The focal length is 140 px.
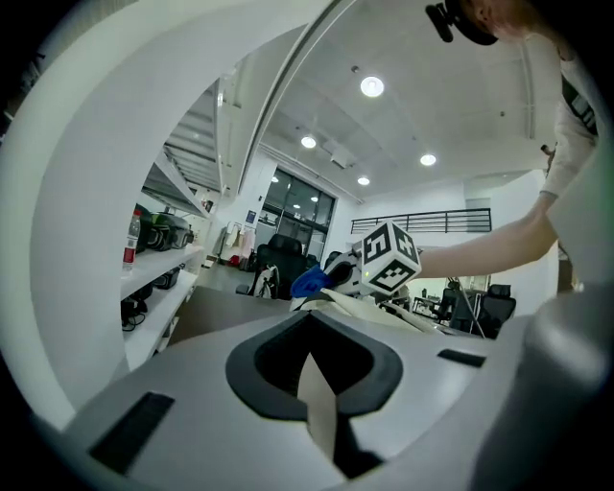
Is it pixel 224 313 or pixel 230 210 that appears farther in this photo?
pixel 230 210

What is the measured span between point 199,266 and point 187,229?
3.166ft

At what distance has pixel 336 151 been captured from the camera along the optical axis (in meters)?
4.964

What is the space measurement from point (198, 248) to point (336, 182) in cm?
655.5

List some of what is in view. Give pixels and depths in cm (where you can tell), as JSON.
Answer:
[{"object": "cream backpack strap", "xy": [320, 397]}, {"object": "cloth", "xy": [309, 281], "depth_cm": 26.0}]

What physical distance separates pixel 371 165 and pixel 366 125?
1.924m

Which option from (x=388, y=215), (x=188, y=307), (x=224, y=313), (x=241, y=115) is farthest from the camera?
(x=388, y=215)

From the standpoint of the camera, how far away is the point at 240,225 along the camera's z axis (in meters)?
4.824

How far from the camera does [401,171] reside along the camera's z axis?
17.248 ft

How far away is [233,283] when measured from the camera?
3.249 metres

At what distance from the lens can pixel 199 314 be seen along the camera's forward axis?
0.951 feet

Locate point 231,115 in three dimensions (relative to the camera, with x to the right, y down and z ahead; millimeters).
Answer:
(-950, -1562, 1352)

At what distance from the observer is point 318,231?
6.848 m

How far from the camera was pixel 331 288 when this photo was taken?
27.2cm

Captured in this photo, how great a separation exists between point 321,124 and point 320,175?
2.132 meters

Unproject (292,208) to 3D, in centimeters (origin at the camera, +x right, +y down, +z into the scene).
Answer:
(-66.6, -136.6, 623.8)

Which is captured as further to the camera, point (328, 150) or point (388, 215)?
point (388, 215)

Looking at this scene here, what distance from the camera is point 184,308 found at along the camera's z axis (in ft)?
0.925
